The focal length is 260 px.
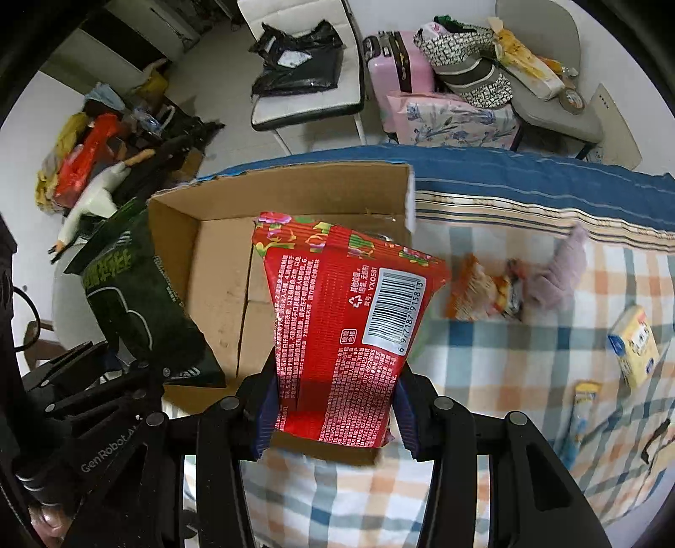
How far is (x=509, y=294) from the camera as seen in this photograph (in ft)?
0.69

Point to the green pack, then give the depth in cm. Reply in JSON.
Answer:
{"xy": [135, 304], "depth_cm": 11.2}

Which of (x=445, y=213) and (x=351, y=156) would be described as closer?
(x=445, y=213)

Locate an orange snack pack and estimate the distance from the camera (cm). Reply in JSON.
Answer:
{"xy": [481, 290], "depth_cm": 22.0}

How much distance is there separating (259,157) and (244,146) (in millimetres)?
187

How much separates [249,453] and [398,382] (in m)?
0.06

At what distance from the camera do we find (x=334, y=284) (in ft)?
0.29

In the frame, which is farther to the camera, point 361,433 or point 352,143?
point 352,143

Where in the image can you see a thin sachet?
(581, 404)

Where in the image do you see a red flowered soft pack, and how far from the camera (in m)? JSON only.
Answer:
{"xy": [341, 320], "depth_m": 0.091}

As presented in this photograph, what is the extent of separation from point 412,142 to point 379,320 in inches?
40.89

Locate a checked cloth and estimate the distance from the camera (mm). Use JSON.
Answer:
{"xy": [527, 358], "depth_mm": 229}

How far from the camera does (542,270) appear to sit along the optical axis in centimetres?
22.4

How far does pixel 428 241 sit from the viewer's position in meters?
0.28

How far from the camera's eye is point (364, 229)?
0.978ft

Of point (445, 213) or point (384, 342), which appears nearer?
point (384, 342)

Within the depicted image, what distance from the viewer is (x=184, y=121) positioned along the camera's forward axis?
1.29 meters

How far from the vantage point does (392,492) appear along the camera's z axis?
244mm

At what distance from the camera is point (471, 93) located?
0.60m

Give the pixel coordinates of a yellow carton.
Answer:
[636, 345]

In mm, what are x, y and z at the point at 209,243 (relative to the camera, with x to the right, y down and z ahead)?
(-191, -66, 360)

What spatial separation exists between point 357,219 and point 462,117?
0.76m

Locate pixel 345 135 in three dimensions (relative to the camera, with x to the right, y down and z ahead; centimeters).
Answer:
(5.0, -76.2, 115.4)
